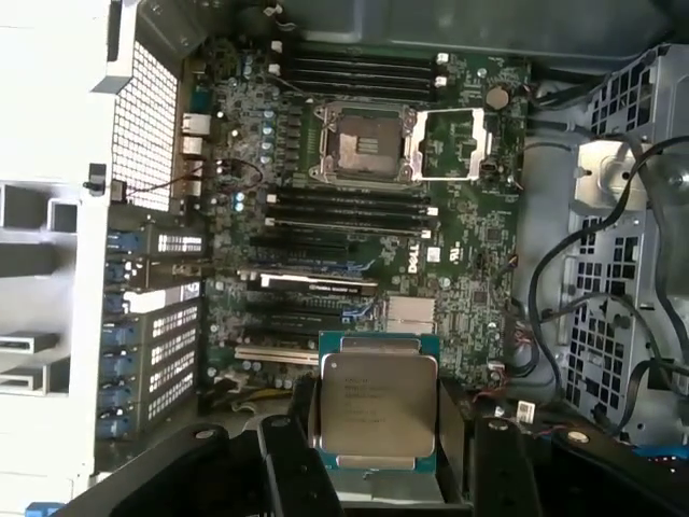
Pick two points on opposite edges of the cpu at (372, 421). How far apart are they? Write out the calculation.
Actual size ≈ 5.1 cm
Endpoints: (371, 470), (375, 334)
Apparent size = √((375 - 371)² + (470 - 334)²) = 136 px
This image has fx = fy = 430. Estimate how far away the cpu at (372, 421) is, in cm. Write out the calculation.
Depth = focal length · actual size / apparent size = 430 · 5.1 / 136 = 16.1 cm
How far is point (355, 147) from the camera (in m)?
0.387
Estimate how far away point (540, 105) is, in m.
0.398
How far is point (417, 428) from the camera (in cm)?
15.7
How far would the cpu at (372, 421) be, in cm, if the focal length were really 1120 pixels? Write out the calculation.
Depth = focal length · actual size / apparent size = 1120 · 5.1 / 136 = 42.0 cm
